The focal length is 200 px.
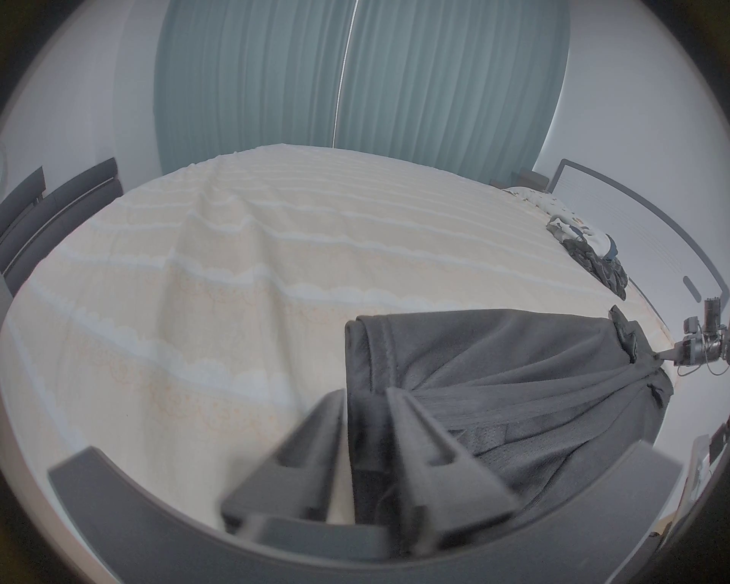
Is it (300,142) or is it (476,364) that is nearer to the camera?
(476,364)

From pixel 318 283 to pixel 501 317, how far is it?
0.481 feet

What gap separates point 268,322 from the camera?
0.112 m

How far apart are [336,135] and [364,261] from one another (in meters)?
1.516

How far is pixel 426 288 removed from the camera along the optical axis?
166 mm

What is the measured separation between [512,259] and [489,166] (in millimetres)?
1708

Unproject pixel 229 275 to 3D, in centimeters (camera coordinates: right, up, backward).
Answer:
(-10.4, 1.3, -13.5)

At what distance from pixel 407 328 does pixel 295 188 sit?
12.39 inches

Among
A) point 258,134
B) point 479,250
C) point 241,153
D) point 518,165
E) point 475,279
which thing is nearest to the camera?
point 475,279

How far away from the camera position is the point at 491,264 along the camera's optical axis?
0.229 meters

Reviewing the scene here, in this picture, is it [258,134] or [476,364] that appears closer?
[476,364]

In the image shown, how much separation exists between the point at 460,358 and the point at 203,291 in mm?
182

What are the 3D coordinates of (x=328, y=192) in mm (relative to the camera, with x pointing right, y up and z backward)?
(-61, 167, -309)

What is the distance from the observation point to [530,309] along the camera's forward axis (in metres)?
0.174

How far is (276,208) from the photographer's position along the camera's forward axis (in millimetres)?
233

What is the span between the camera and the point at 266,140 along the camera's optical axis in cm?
117.0

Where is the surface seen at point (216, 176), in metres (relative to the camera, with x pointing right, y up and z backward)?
(-0.329, 0.258, -0.337)

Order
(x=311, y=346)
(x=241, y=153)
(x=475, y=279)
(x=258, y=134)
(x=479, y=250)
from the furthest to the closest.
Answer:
(x=258, y=134), (x=241, y=153), (x=479, y=250), (x=475, y=279), (x=311, y=346)

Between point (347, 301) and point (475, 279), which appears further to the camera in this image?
point (475, 279)

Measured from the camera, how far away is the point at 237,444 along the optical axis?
64mm

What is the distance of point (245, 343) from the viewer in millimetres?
100

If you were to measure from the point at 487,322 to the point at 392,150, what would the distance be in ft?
5.199

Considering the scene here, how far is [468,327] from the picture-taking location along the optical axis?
12.8 centimetres
